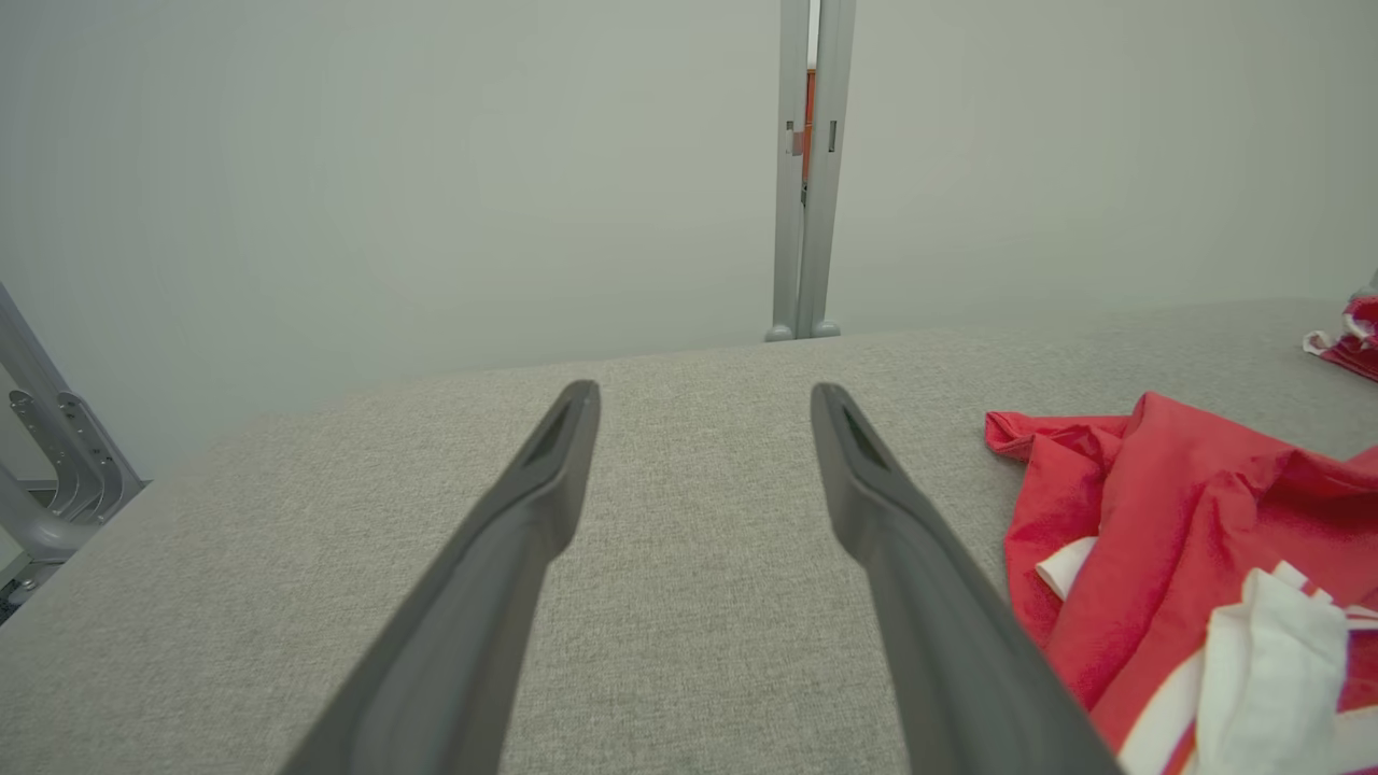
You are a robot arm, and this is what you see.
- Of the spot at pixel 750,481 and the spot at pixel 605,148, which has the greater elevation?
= spot at pixel 605,148
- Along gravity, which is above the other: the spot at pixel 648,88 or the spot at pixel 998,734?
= spot at pixel 648,88
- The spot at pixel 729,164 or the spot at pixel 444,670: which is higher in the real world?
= spot at pixel 444,670
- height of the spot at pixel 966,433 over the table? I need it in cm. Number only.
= 0.0
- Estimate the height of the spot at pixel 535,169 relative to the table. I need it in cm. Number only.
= 10.1
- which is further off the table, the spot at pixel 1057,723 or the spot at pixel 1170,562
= spot at pixel 1057,723
